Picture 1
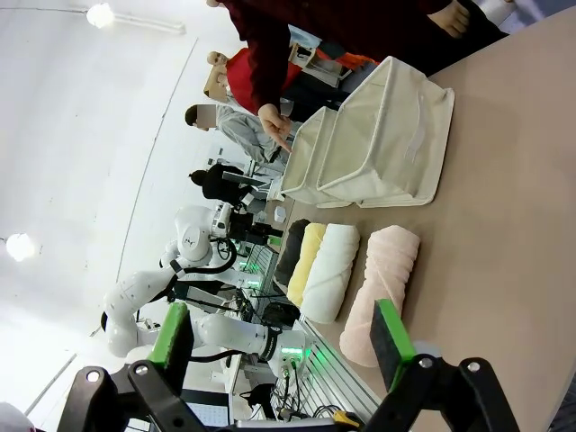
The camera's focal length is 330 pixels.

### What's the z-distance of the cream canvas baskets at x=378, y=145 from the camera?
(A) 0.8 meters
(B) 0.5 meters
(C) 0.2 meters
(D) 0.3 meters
(B) 0.5 meters

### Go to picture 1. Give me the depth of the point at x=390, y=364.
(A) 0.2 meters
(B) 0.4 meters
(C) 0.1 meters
(C) 0.1 meters

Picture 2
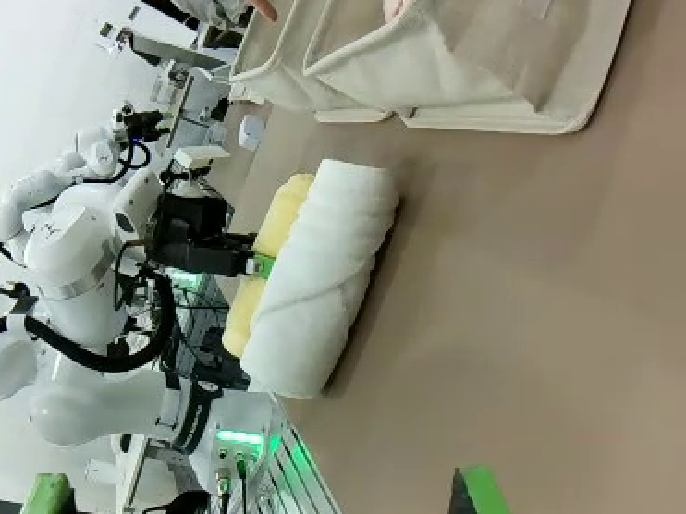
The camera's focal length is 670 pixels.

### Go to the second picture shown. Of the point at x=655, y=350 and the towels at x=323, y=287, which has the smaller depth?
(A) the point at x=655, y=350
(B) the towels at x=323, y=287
(A) the point at x=655, y=350

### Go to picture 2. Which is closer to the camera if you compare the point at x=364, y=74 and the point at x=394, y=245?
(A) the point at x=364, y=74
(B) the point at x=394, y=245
(A) the point at x=364, y=74

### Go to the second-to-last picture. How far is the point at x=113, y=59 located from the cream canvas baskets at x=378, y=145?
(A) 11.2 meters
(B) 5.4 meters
(B) 5.4 meters

